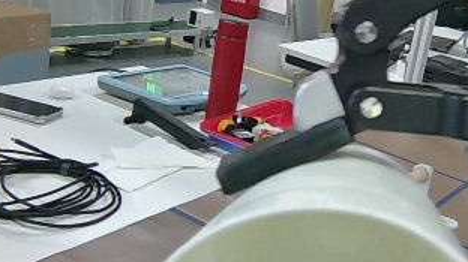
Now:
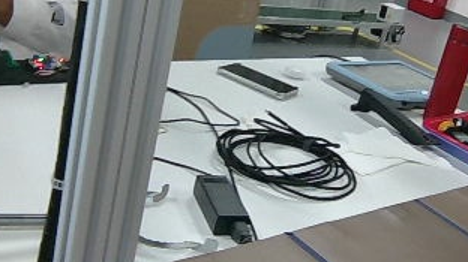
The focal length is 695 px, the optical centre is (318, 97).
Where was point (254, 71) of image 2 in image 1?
[12, 96]
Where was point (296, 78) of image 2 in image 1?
[62, 98]
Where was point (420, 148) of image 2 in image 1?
[199, 152]
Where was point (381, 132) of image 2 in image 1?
[156, 141]
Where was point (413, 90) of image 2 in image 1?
[193, 93]
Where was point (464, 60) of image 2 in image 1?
[236, 55]
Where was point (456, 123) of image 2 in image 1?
[236, 120]
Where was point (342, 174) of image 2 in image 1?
[105, 194]
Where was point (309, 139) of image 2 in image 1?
[66, 163]
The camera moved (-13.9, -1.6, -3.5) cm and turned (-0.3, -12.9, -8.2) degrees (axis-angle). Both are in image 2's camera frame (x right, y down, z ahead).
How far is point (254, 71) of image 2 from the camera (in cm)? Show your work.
In image 1: (12, 96)
Lens distortion: small
With the camera's turn undone = (12, 96) rotated by (0.3, 12.9, 8.2) degrees = (187, 63)
Disparity in x = 187 - 254 = -67 px
Pixels from centre = 187 - 318 = -131 px
Depth = (focal length * move right - pixels from centre * move ahead) / disparity = (695 * (-13.9) - (-131) * (-3.5)) / (-67) = (-9660.5 - 458.5) / (-67) = -10119 / (-67) = 151.0 cm
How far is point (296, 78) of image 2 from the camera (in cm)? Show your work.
In image 1: (62, 98)
Lens distortion: small
With the camera's turn undone = (62, 98) rotated by (0.3, 12.9, 8.2) degrees = (231, 71)
Disparity in x = 231 - 296 = -65 px
Pixels from centre = 231 - 318 = -87 px
Depth = (focal length * move right - pixels from centre * move ahead) / disparity = (695 * (-13.9) - (-87) * (-3.5)) / (-65) = (-9660.5 - 304.5) / (-65) = -9965 / (-65) = 153.3 cm
